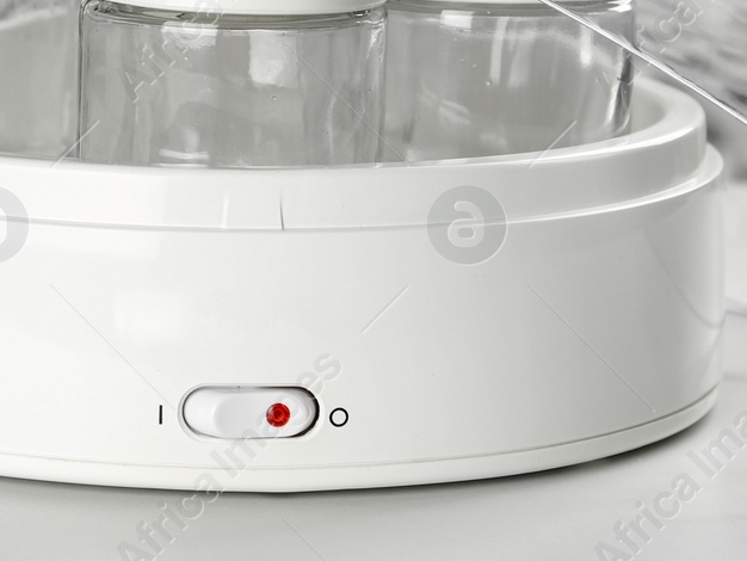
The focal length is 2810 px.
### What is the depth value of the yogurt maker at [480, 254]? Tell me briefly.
Maybe 25.1 inches.

